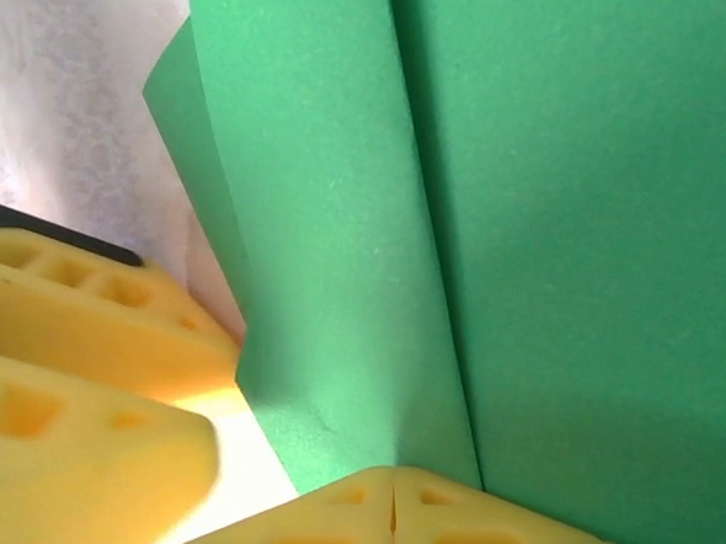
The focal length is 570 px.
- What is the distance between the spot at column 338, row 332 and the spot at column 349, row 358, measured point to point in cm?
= 0.4
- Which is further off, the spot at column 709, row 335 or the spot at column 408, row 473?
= spot at column 408, row 473
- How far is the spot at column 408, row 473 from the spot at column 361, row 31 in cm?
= 6.1
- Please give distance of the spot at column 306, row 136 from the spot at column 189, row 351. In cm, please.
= 4.9
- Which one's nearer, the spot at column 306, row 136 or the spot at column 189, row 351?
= spot at column 306, row 136
